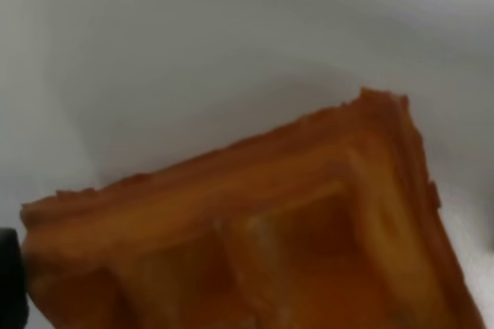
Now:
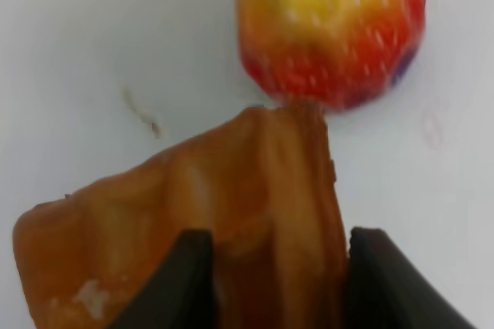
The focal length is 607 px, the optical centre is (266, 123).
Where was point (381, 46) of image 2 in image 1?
out of view
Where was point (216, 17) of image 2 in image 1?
out of view
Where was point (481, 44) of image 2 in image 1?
out of view
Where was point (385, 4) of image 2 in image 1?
out of view
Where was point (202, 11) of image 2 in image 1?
out of view
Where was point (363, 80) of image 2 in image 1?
out of view
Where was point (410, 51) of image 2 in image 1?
out of view
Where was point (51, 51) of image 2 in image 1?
out of view
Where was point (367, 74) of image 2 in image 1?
out of view
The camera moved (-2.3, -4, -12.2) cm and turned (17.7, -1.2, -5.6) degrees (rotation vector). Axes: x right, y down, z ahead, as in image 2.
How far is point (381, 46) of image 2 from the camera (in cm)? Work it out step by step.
Match in image 1: out of view, so can't triangulate
Depth ≈ 17.1 cm
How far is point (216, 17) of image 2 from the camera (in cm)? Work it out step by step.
Match in image 1: out of view, so can't triangulate
Depth ≈ 23.6 cm
